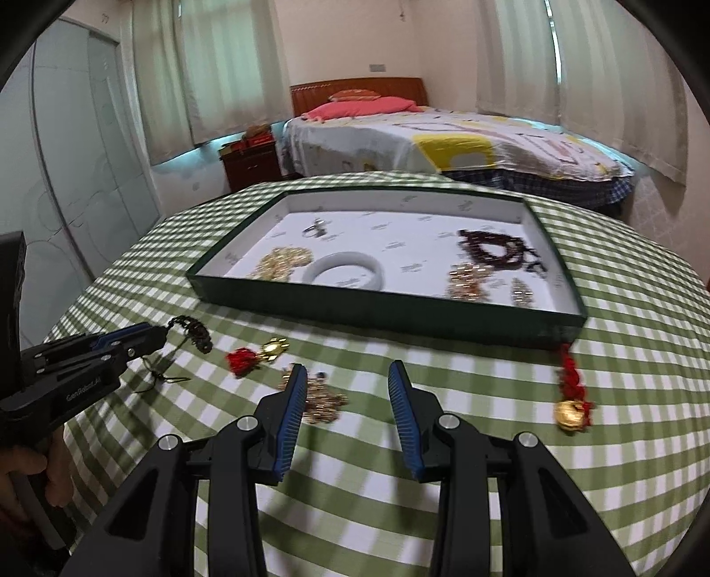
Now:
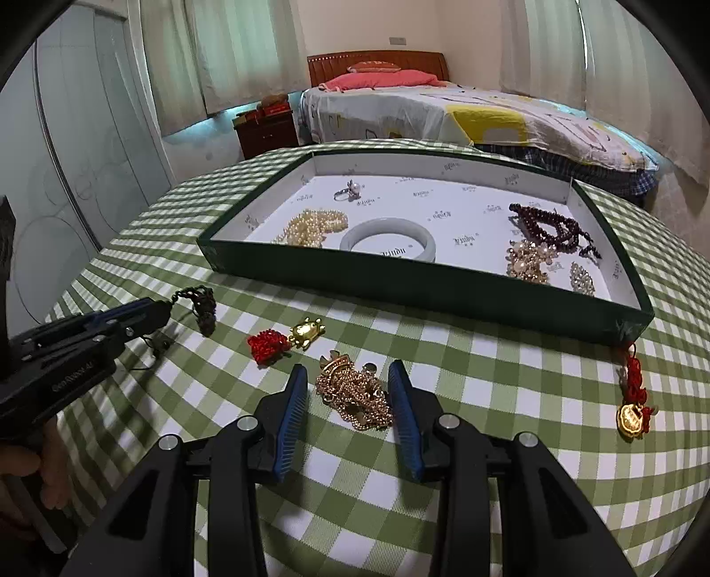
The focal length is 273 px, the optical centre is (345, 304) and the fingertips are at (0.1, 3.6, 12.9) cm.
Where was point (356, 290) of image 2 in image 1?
[315, 315]
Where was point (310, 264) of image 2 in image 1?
[277, 295]
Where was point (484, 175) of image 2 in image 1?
[440, 205]
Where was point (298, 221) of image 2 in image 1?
[269, 258]
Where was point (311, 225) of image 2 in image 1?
[280, 261]
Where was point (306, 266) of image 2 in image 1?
[274, 296]
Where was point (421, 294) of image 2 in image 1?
[367, 316]
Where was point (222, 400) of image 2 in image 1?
[206, 404]
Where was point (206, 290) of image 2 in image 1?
[196, 317]
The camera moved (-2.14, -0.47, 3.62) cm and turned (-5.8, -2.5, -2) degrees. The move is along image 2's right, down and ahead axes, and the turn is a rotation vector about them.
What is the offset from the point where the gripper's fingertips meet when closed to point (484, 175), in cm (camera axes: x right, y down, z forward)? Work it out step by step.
Same point in image 1: (440, 205)
Lens distortion: too large to triangulate
Depth by eye ≈ 25.3 cm
Right of the camera ≈ 15.7 cm
Down from the camera ≈ -14.5 cm
From the fingertips = (right, down, depth) − fingertips = (15.7, -14.5, 25.3) − (0.1, 3.6, 12.9) = (15.6, -18.1, 12.4) cm
Between the fingers? no
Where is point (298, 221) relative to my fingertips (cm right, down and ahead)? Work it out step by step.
Same point in image 1: (269, 258)
Lens distortion: too large to triangulate
Depth by eye ≈ 20.3 cm
Right of the camera ≈ -3.7 cm
Down from the camera ≈ -6.4 cm
From the fingertips = (right, down, depth) − fingertips = (-3.7, -6.4, 20.3) − (0.1, 3.6, 12.9) = (-3.8, -10.0, 7.4) cm
Between the fingers? no
